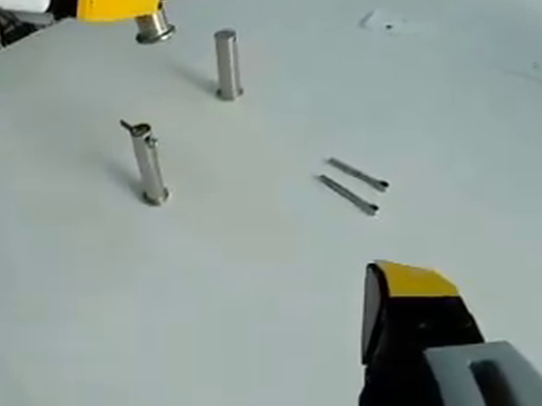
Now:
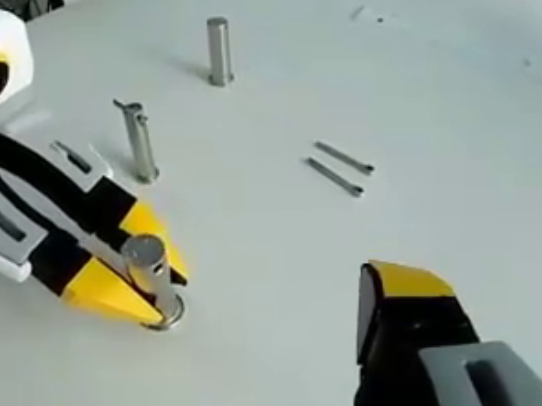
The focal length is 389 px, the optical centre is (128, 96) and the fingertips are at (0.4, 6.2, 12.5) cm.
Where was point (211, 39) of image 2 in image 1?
[219, 52]
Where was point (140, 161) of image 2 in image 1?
[149, 184]
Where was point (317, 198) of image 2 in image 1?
[329, 217]
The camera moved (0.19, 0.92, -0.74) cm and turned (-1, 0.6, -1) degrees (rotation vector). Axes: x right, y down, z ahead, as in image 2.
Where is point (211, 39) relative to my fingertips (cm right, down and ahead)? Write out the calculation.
In image 1: (219, 52)
Lens distortion: small
Without the rotation = (219, 52) rotated by (1, -0.6, 1) degrees = (216, 47)
Shift in y = 47 - 39 = 8 px, too small to triangulate
Depth ≈ 35.1 cm
Right of the camera ≈ 7.7 cm
Down from the camera ≈ -5.3 cm
From the fingertips = (right, down, depth) - fingertips = (7.7, -5.3, 35.1) - (0.4, 6.2, 12.5) = (7.3, -11.5, 22.6) cm
Would closing now pinch that exact spot? no
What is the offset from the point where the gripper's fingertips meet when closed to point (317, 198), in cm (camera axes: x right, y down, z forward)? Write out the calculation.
In image 1: (329, 217)
Lens distortion: too large to triangulate
Depth ≈ 23.4 cm
Right of the camera ≈ 12.7 cm
Down from the camera ≈ 6.9 cm
From the fingertips = (right, down, depth) - fingertips = (12.7, 6.9, 23.4) - (0.4, 6.2, 12.5) = (12.3, 0.7, 10.9) cm
Would closing now pinch that exact spot? no
